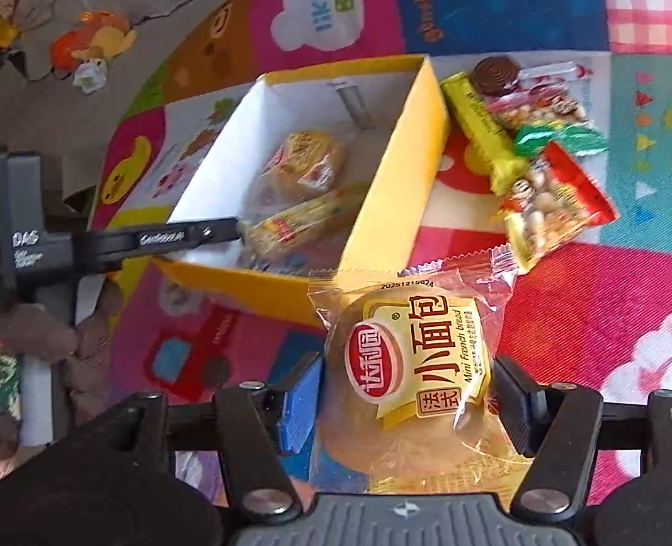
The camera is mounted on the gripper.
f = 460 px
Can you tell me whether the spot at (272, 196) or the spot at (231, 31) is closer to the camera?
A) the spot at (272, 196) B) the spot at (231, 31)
A
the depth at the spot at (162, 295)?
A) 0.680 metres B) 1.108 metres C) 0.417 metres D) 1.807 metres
C
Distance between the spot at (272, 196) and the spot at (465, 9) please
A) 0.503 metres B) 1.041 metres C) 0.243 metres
C
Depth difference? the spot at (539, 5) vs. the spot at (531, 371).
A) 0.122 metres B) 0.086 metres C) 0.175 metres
B
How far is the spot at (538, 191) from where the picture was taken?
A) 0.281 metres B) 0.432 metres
A
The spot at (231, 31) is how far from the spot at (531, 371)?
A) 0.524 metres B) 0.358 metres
A
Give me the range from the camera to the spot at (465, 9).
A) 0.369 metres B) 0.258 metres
A
